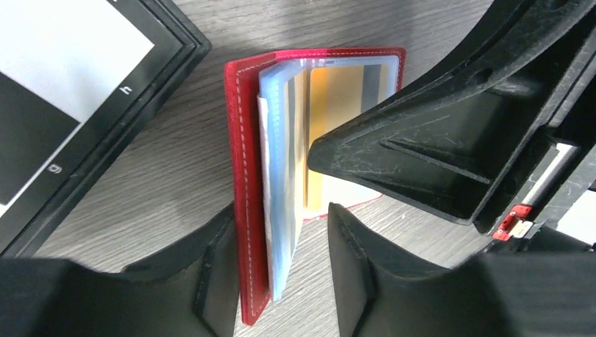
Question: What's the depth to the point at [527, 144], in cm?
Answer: 12.7 cm

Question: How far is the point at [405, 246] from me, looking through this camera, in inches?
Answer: 11.6 in

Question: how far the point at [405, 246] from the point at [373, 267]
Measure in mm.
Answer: 242 mm

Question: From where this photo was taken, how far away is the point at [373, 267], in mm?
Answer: 70 mm

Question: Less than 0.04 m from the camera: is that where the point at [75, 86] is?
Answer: no

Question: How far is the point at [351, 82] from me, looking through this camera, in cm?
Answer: 18.2 cm

